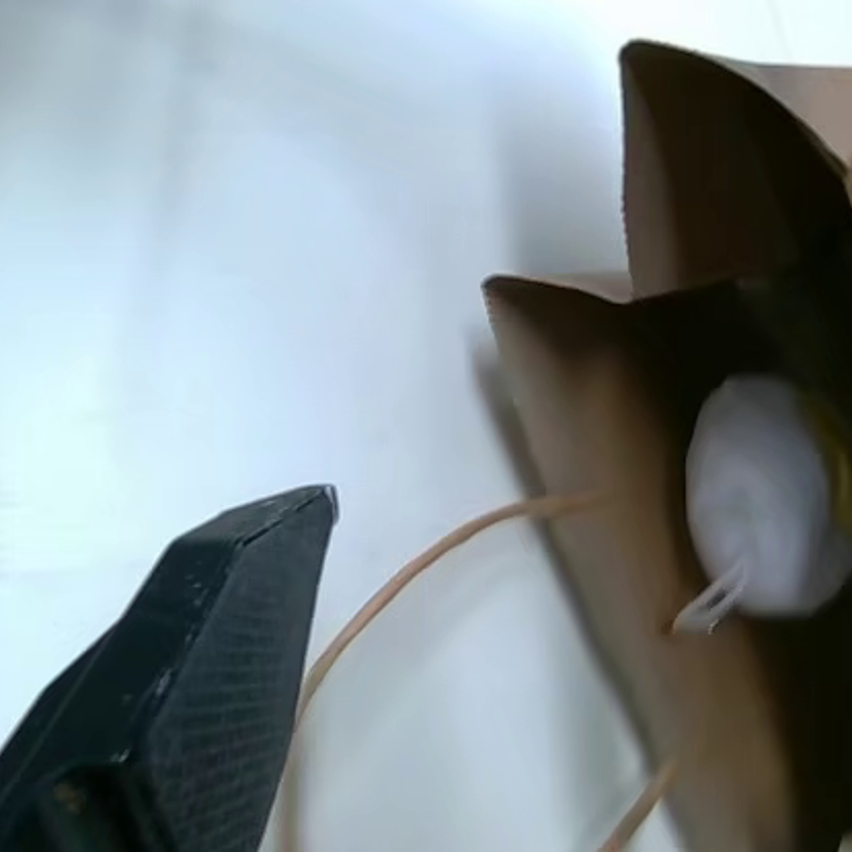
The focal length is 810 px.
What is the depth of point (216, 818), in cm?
6.7
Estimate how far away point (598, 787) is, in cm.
20.3
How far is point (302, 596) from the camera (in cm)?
9.1
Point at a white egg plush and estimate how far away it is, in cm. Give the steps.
Position in the image: (770, 493)
Edge pixels: (769, 616), (786, 381)
Apparent size = sqrt((786 - 769)**2 + (616 - 381)**2) = 236 px
Real size ~ 6.4 cm
Depth = focal length * real size / apparent size = 810 * 6.4 / 236 = 22.0 cm
